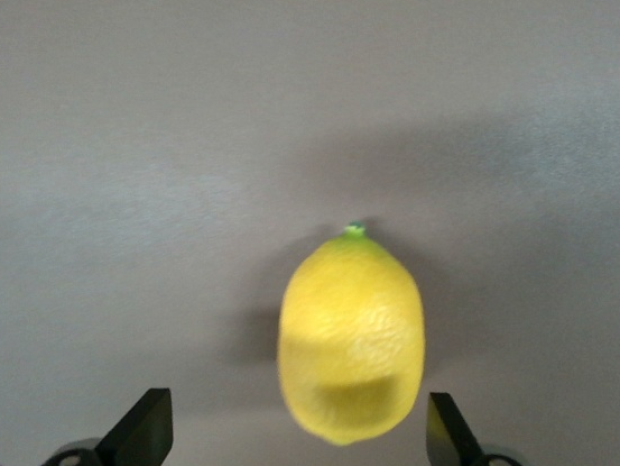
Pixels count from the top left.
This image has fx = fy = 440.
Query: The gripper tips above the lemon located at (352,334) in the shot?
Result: No.
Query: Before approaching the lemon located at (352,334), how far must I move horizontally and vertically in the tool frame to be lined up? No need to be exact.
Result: Move the gripper 2 cm to the right and 3 cm up.
